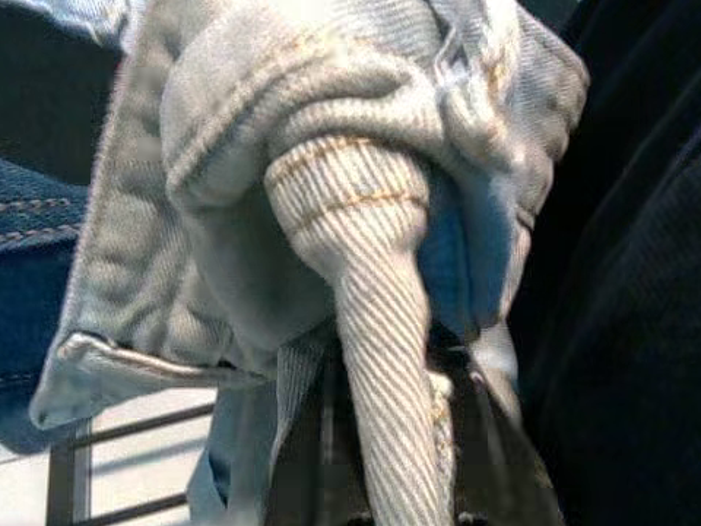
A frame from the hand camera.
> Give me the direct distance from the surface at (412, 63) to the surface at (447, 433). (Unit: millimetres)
45 millimetres
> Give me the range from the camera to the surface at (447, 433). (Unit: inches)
2.8 inches
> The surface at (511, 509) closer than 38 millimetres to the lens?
no
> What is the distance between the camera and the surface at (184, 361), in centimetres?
12.0 centimetres
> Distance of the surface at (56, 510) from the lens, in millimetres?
792 millimetres
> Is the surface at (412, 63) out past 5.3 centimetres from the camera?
yes
